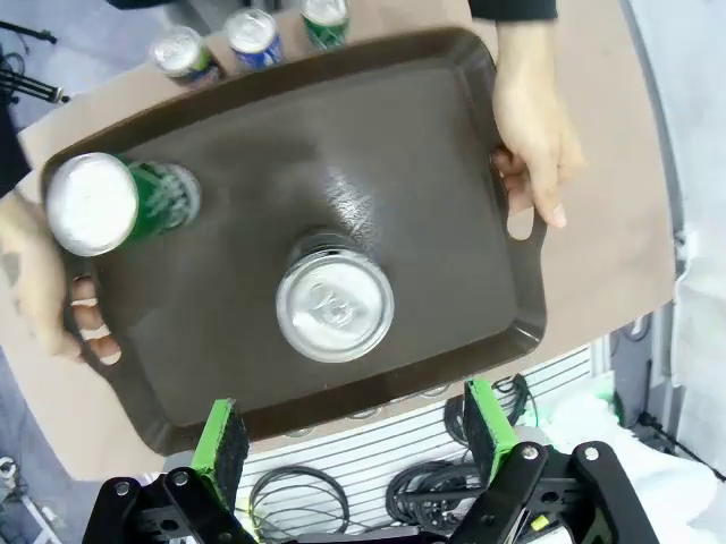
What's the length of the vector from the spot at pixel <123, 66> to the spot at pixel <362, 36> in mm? Just about 1220 mm.
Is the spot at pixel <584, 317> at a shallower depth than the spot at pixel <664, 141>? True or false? true
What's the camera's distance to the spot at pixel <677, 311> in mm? That's 1569 mm.
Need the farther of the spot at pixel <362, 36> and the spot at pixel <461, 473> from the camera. the spot at pixel <461, 473>
